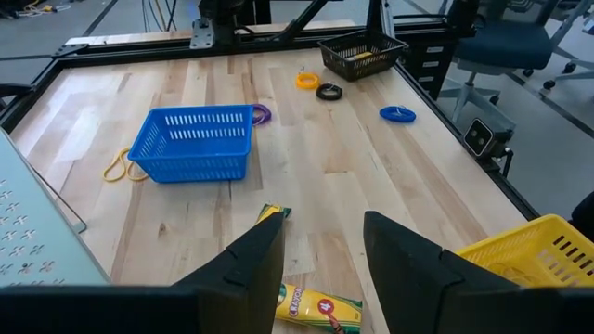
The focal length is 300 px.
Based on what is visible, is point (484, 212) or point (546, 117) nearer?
point (484, 212)

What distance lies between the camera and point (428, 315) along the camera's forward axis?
0.065m

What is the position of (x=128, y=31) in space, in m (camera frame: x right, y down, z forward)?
(-1.644, -1.334, 2.859)

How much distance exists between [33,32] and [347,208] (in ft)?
12.646

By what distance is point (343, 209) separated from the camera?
0.380 metres

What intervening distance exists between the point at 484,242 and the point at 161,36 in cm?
79.3

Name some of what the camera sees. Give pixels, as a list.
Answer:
- black bin (362, 54)
- orange ring (306, 80)
- black ring (329, 92)

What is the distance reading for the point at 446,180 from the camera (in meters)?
0.416

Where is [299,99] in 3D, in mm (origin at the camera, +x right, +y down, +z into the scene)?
(-1, -130, 558)

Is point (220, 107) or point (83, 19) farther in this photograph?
point (83, 19)

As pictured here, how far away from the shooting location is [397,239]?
0.268ft

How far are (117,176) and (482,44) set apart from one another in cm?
162.6

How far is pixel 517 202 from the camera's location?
0.386 metres

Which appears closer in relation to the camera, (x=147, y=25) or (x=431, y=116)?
(x=431, y=116)

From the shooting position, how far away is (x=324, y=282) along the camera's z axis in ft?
1.026

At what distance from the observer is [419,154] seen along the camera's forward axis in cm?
45.3

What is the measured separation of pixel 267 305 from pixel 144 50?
760 mm

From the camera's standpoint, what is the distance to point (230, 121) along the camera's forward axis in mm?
452
